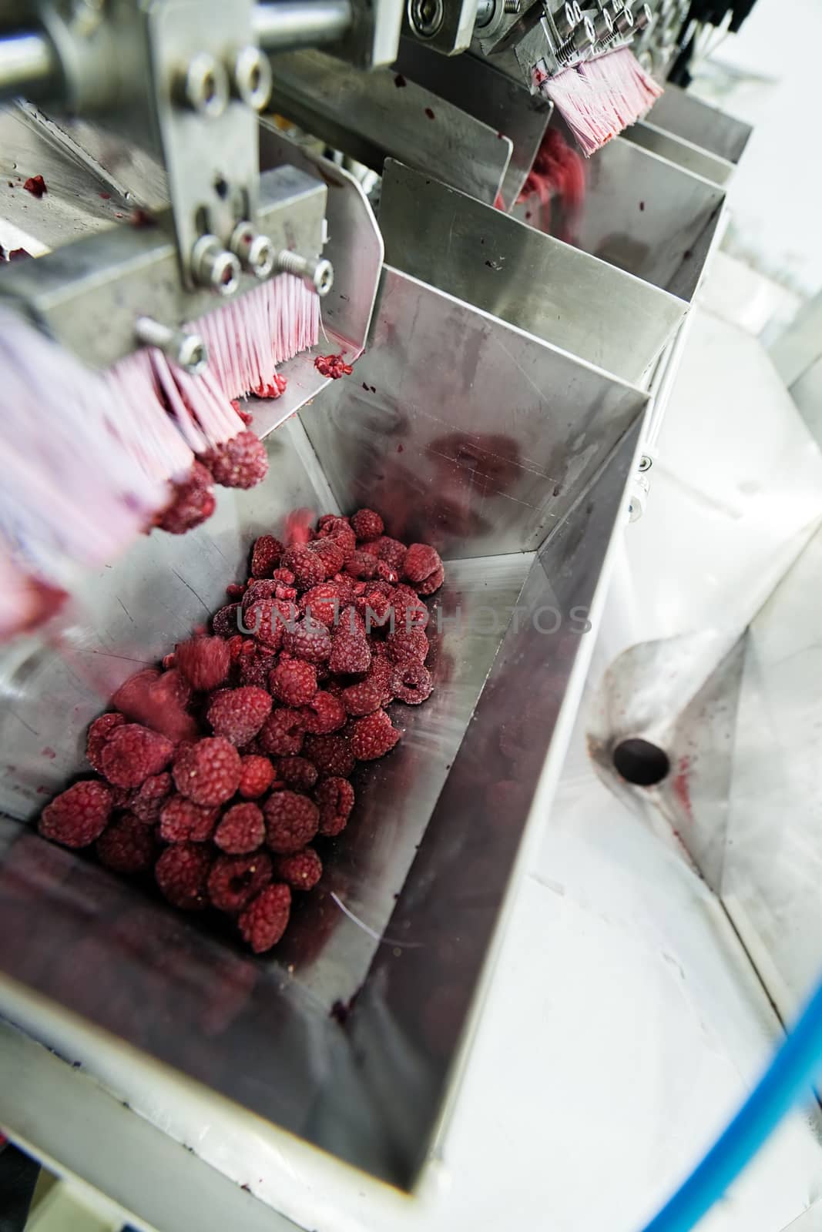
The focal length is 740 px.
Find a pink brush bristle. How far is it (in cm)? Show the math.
Position in the image: (602, 96)
Edge pixels: (561, 114), (649, 77)
Size in the image = √((649 - 561)² + (114 - 77)²) = 95 px
Physical size ≈ 6.0 cm
Depth = focal length · physical size / size in the image = 740 · 6.0 / 95 = 46.7 cm
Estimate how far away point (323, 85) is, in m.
0.411
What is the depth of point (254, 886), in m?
0.320
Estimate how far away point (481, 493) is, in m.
0.426
